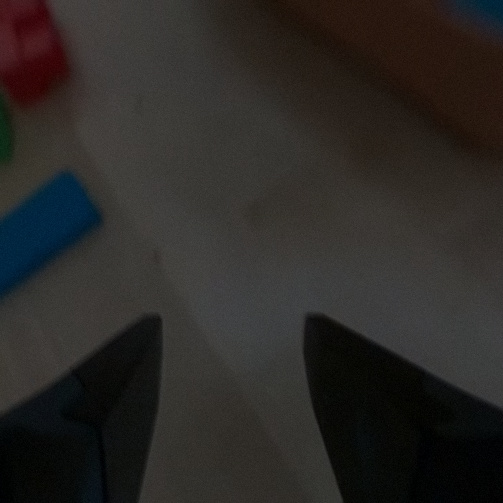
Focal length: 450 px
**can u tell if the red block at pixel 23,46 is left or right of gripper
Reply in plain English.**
Hmm, left.

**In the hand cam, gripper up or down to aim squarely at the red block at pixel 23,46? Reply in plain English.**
Move the hand up.

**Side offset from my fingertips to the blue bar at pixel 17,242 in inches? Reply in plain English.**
Maybe 3.8in left.

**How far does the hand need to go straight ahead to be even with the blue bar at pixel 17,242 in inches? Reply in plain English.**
About 4.6in along the axis.

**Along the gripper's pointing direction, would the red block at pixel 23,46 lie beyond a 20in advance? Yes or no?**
No

